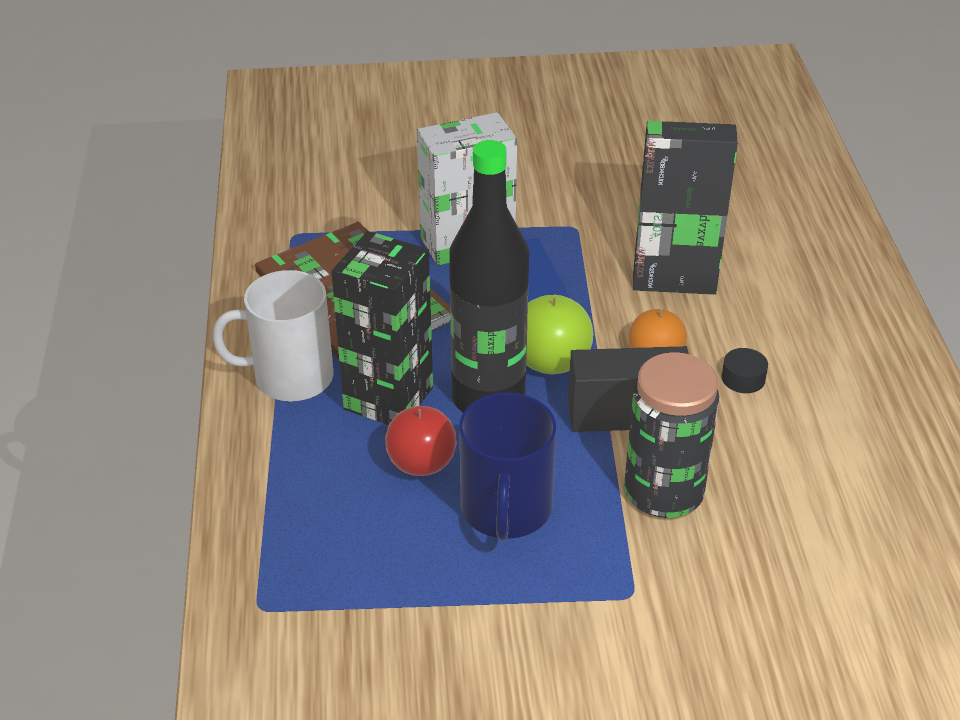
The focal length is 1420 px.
1. distance from the box at (383, 326) to the jar at (671, 434)?
A: 0.63 m B: 0.29 m C: 0.43 m D: 0.20 m
B
2. How far is the cap at (744, 370) from me, looking through this camera?
A: 1.46 m B: 3.07 m
A
3. What's the depth to the box at (383, 326)?
A: 2.39 m B: 0.76 m C: 4.26 m D: 1.34 m
D
4. Guess how far the jar at (671, 434) is from the lens.
A: 2.65 m B: 1.83 m C: 1.26 m D: 0.87 m
C
5. what is distance between the mug at (284, 345) and the cap at (744, 370)
A: 1.73 m B: 0.47 m C: 0.90 m D: 0.25 m
B
6. Find the distance between the mug at (284, 345) and the camera.
A: 1.41 m B: 0.42 m C: 0.63 m D: 0.94 m
A
